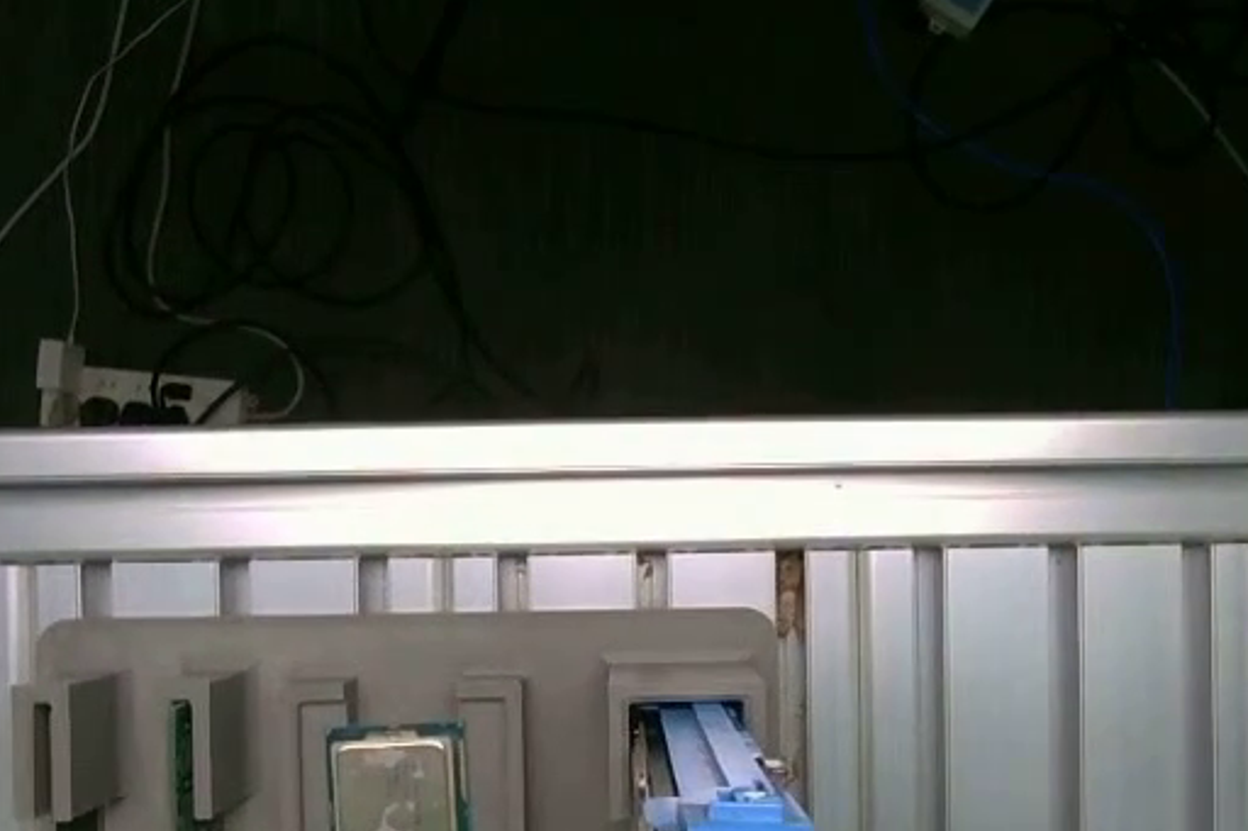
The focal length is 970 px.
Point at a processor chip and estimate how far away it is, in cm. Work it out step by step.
Location: (400, 805)
Opposite edges: (333, 797), (464, 792)
Apparent span = √((464 - 333)² + (797 - 792)²) = 131 px
Real span ≈ 3.5 cm
Distance = focal length × real span / apparent span = 970 × 3.5 / 131 = 25.9 cm
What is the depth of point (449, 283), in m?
1.111
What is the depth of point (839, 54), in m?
1.115
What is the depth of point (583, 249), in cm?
111.3
